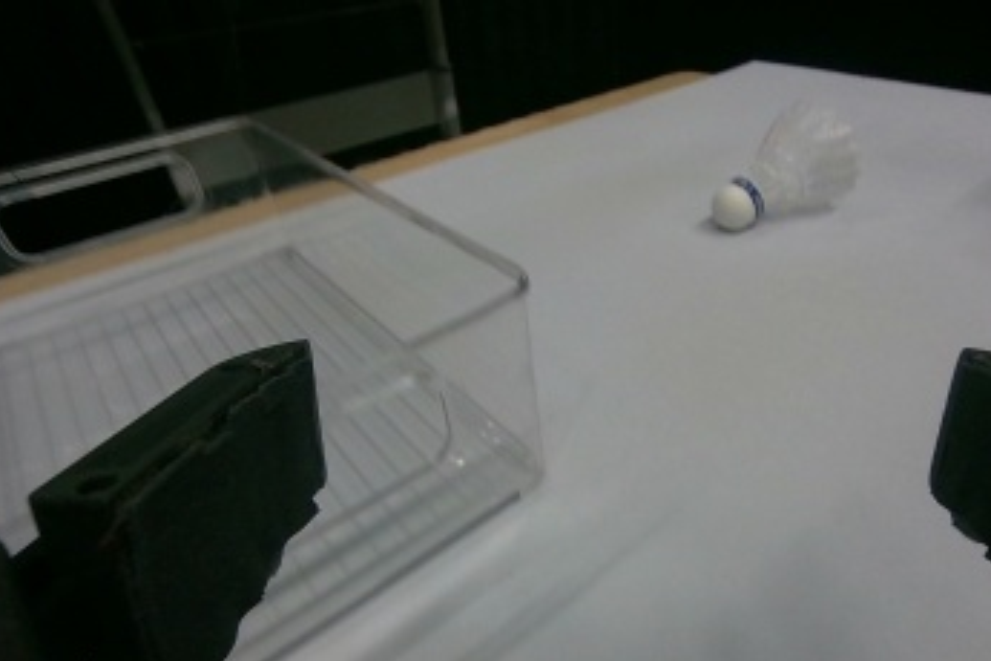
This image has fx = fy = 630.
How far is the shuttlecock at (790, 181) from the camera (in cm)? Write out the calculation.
True size ≈ 4.6 cm
Opposite edges: (759, 155), (818, 205)
Size in the image = √((818 − 759)² + (205 − 155)²) = 77 px
Depth = focal length × true size / size in the image = 630 × 4.6 / 77 = 37.6 cm
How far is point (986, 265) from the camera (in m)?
0.311
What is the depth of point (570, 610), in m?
0.177
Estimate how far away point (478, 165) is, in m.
0.468
